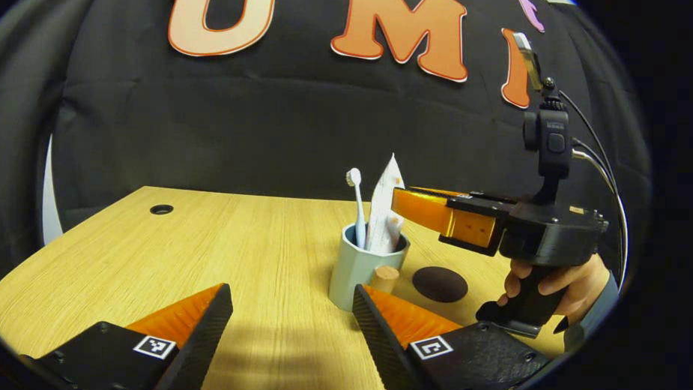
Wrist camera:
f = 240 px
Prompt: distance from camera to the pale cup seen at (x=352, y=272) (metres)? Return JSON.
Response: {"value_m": 0.262}

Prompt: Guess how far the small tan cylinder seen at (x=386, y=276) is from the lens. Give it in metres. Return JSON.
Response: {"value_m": 0.223}

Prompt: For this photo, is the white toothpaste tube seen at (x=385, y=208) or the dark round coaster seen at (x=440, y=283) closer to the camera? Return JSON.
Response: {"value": "white toothpaste tube"}

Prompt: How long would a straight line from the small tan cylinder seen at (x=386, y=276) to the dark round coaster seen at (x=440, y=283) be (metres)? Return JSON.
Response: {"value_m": 0.196}

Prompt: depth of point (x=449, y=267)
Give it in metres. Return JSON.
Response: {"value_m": 0.412}

